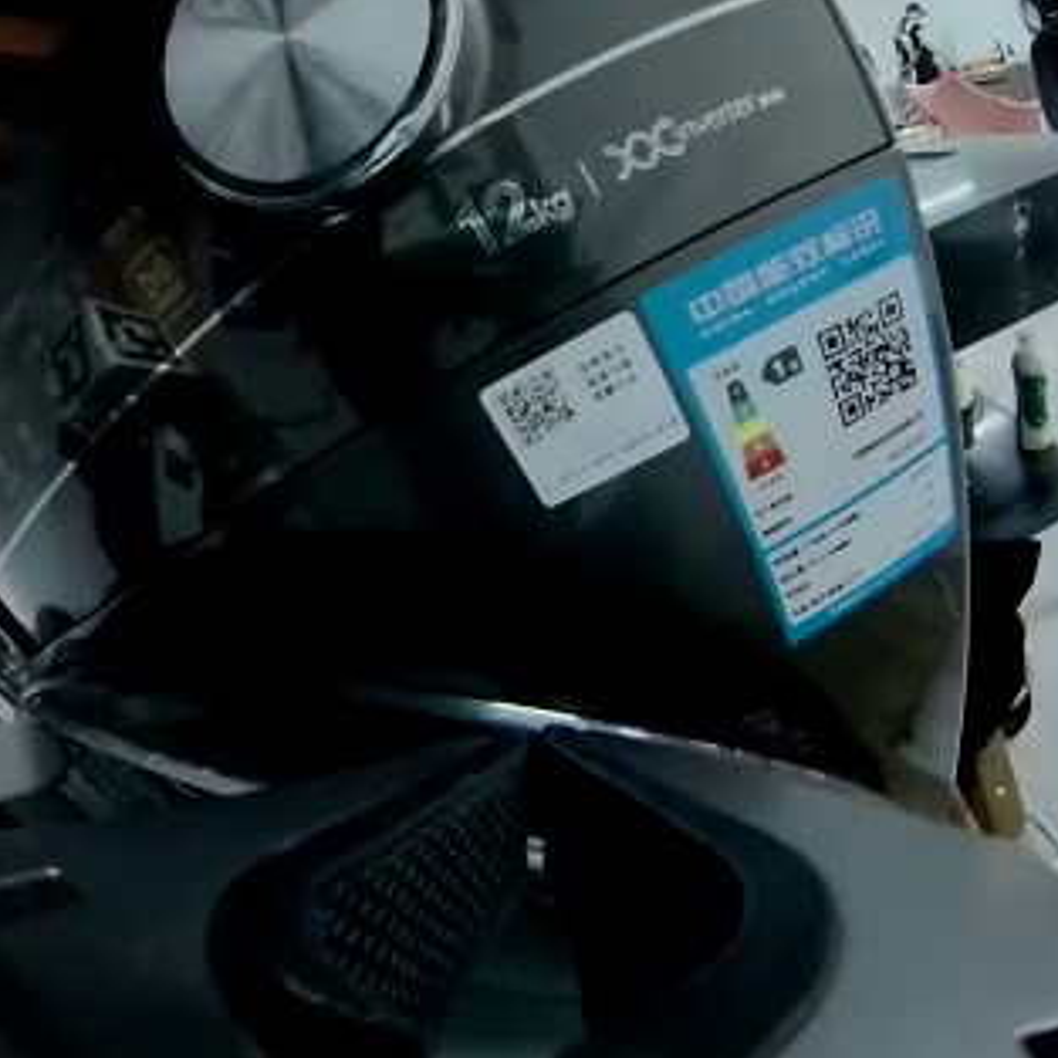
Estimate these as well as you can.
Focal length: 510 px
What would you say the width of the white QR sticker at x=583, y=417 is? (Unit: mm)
~39 mm
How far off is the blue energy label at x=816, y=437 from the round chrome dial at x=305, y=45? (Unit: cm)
~13.7 cm
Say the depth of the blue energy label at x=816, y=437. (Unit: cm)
~11.6 cm
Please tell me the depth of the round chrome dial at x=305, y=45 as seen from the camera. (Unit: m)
~0.070 m
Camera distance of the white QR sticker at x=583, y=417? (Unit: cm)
~11.5 cm
